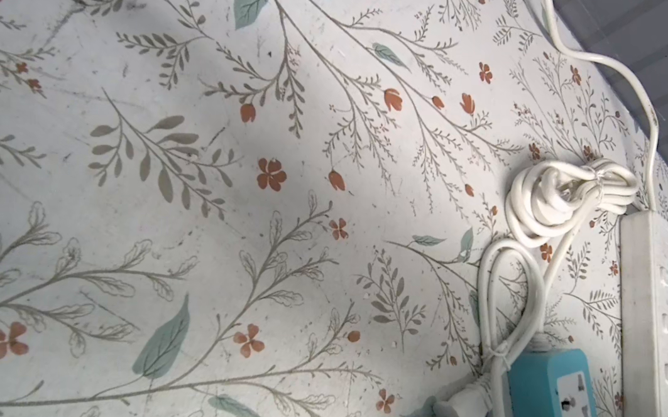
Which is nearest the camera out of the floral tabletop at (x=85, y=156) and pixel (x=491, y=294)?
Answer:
floral tabletop at (x=85, y=156)
